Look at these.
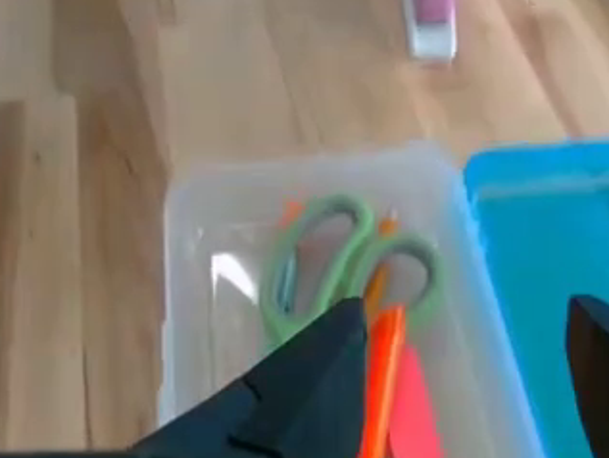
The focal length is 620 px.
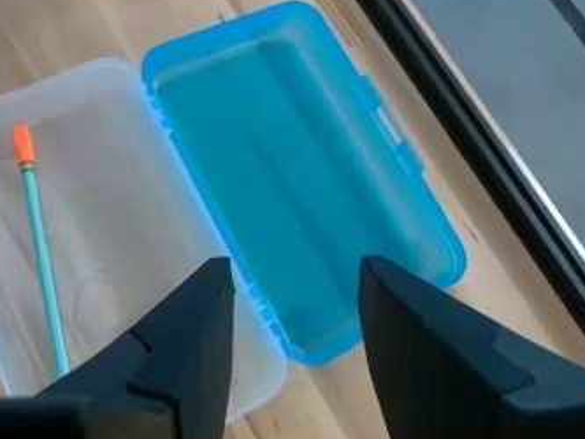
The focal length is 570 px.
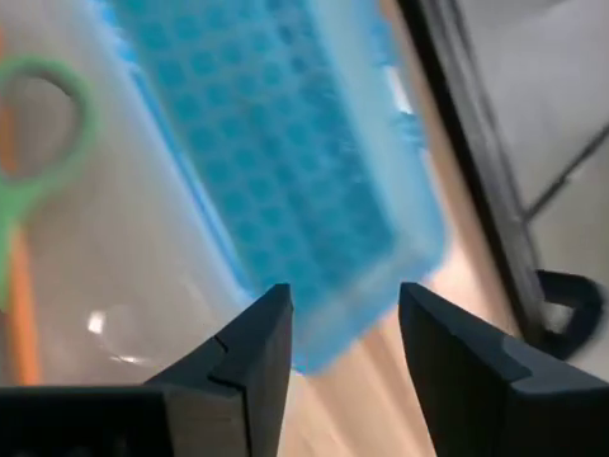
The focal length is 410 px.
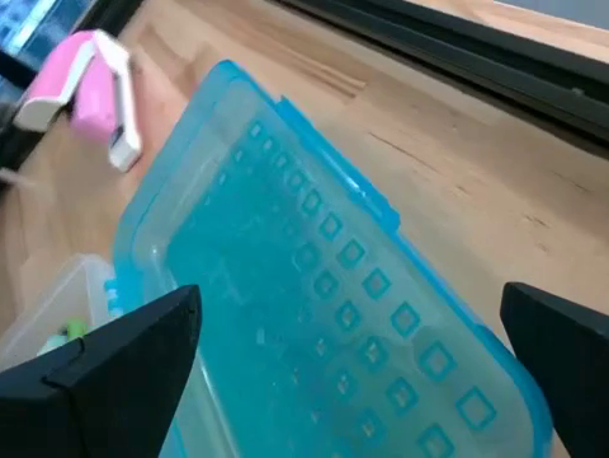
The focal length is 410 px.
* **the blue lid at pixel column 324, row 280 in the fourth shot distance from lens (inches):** 7
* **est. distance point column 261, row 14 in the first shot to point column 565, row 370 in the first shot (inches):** 11
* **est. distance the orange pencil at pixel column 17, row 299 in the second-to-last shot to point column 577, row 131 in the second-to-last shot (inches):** 106
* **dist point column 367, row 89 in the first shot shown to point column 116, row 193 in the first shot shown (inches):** 6
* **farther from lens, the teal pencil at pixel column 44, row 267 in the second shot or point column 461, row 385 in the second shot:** teal pencil at pixel column 44, row 267 in the second shot
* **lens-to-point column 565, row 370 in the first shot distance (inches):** 11
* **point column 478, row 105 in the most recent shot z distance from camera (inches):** 7
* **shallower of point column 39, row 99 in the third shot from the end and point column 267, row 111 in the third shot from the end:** point column 39, row 99 in the third shot from the end
